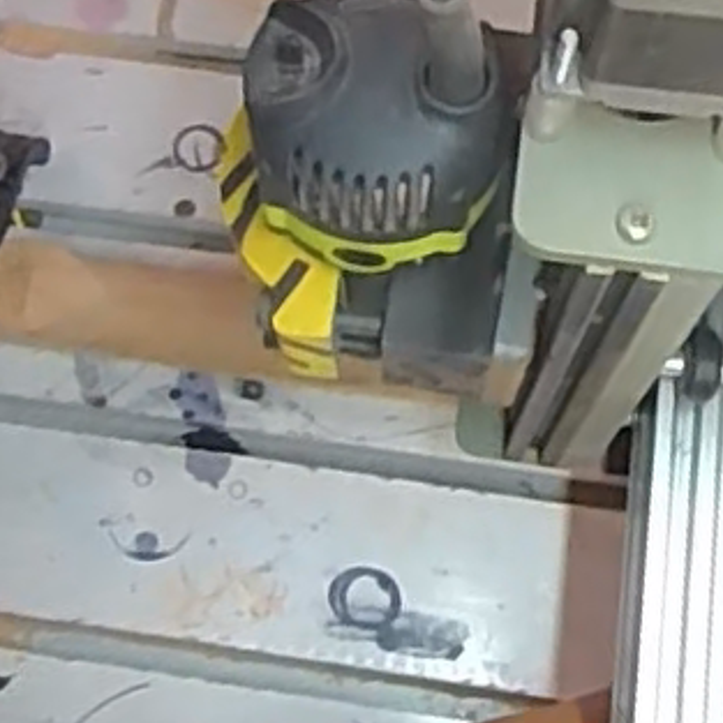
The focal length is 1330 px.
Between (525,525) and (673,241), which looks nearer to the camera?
(673,241)

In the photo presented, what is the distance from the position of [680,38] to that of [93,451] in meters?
0.42

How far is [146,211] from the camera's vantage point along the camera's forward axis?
67.9cm

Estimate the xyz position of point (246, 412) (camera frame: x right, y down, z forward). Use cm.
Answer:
(-5.6, 2.4, 64.6)

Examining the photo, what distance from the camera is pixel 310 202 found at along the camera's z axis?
1.223ft

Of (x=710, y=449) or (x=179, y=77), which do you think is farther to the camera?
(x=179, y=77)

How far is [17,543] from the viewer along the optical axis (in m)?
0.63

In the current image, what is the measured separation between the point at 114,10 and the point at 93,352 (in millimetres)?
197

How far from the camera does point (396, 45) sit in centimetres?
36.8

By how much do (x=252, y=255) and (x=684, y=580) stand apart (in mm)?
169

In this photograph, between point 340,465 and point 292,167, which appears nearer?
point 292,167

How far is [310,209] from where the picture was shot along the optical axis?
14.73 inches

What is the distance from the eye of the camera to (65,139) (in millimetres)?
686

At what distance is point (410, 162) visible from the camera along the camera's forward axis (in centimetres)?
36.0

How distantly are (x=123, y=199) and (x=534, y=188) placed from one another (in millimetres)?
389

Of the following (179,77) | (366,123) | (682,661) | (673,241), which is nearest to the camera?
(673,241)

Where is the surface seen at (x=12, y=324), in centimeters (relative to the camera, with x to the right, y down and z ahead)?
(-16.5, -1.8, 62.6)

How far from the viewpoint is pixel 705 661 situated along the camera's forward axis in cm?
40.8

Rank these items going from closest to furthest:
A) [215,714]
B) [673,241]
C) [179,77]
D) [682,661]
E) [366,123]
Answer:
[673,241], [366,123], [682,661], [215,714], [179,77]

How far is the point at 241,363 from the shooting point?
639 mm

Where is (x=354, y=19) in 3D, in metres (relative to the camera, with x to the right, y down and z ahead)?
(-0.002, -0.097, 0.372)

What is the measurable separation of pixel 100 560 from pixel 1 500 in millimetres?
57

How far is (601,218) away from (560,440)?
170mm
